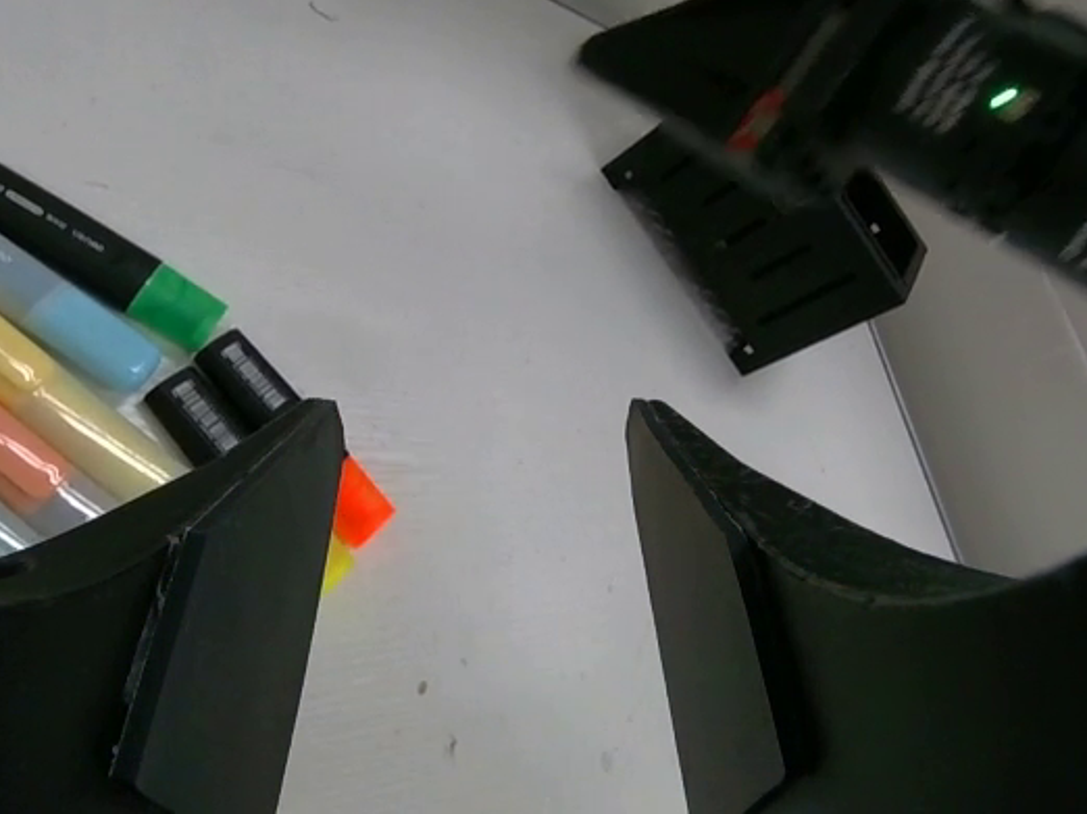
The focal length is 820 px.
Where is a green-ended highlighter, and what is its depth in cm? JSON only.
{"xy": [117, 271], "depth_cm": 31.6}
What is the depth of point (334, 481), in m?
0.144
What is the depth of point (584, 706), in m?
0.389
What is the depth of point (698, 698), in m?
0.094
